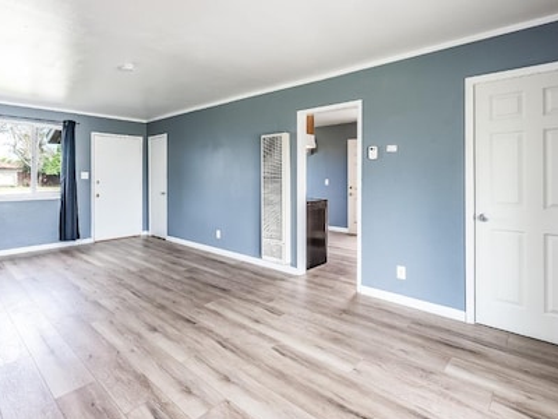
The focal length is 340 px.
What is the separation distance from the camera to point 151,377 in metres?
2.10

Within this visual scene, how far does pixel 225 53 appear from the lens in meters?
3.07

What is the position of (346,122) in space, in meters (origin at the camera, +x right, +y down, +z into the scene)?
(1.41, -1.91, 7.34)

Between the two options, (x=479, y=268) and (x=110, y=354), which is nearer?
(x=110, y=354)

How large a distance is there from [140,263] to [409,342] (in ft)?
11.6

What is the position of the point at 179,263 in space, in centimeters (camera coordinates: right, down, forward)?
(-144, 74, 473)

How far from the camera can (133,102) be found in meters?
4.98

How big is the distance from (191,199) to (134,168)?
1.65 m

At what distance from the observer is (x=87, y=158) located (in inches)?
224

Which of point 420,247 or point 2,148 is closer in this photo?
point 420,247

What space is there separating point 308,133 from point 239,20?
2234 mm

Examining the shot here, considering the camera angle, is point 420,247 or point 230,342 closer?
point 230,342

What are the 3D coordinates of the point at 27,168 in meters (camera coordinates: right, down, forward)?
(-4.06, -0.67, 5.06)

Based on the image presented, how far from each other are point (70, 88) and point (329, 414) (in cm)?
455

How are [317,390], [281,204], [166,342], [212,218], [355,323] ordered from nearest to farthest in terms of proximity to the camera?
[317,390] → [166,342] → [355,323] → [281,204] → [212,218]

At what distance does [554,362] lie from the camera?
2.47 metres

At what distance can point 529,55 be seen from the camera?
2645 millimetres

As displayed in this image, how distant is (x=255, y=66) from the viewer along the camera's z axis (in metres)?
3.47

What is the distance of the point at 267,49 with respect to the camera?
9.87ft

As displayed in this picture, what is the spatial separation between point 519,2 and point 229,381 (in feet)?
10.1

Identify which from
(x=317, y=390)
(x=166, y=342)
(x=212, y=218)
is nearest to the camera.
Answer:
(x=317, y=390)

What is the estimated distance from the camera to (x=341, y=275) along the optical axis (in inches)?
170

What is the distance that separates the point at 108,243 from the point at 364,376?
5.09 meters
